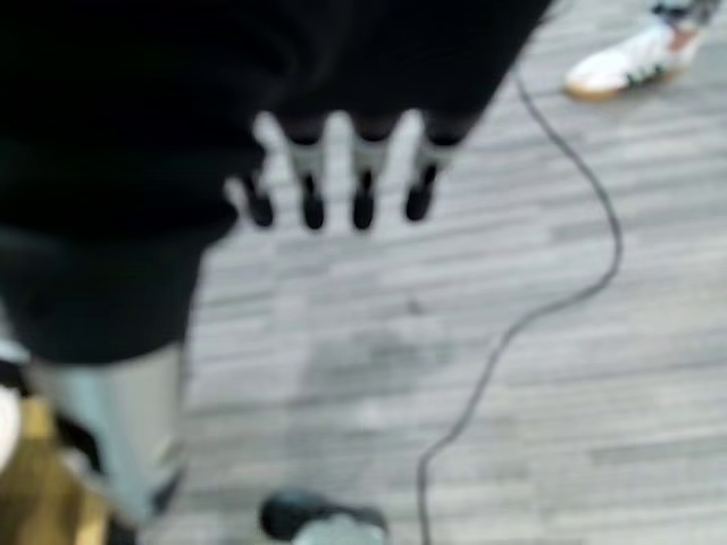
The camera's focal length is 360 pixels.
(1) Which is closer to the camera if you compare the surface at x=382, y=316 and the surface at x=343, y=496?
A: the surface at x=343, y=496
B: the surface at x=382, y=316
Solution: A: the surface at x=343, y=496
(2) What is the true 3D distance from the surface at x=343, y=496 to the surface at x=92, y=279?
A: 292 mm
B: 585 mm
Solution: B: 585 mm
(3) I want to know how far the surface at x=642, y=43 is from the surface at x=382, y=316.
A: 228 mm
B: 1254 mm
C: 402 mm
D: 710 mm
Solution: D: 710 mm
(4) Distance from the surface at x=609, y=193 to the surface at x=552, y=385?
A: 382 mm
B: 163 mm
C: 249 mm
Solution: A: 382 mm
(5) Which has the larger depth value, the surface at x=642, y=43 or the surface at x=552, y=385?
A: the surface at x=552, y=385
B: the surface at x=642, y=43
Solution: B: the surface at x=642, y=43
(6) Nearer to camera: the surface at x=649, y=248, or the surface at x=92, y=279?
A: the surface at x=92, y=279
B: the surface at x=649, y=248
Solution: A: the surface at x=92, y=279
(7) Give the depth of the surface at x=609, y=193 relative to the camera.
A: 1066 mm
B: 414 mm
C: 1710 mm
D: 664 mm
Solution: D: 664 mm
